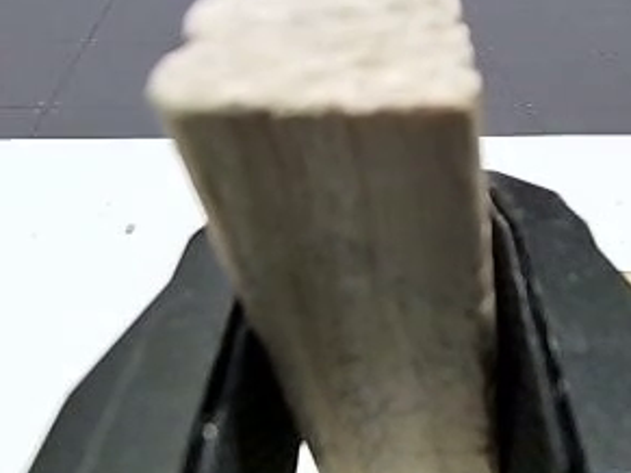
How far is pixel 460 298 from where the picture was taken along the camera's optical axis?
0.060m

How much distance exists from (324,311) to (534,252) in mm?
22

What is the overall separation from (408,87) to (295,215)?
0.58 inches

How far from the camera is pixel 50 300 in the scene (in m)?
0.320

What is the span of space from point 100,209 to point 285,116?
33.4cm

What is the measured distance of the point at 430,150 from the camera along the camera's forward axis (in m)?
0.053

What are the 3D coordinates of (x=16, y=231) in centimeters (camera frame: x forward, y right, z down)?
(35.6, -14.3, -0.4)

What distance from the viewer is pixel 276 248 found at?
6.0 cm

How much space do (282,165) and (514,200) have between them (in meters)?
0.030

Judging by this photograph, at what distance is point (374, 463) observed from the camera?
77mm

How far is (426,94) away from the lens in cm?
5.2

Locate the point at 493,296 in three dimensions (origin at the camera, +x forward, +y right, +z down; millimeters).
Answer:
(62, 17, 6)

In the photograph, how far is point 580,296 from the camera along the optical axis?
5.9 cm

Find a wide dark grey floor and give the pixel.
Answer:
(9, 3)

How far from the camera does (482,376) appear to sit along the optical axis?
0.217 feet
